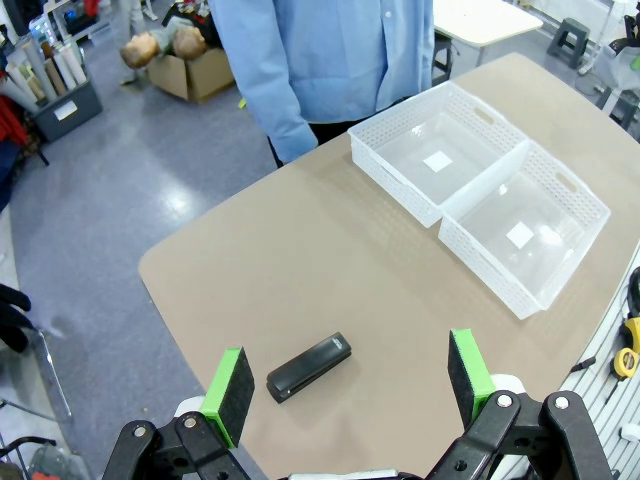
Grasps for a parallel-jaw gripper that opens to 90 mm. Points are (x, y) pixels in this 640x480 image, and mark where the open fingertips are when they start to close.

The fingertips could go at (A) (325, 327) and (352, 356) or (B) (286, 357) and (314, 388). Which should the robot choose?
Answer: B

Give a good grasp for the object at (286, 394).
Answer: [[285, 353], [326, 386]]

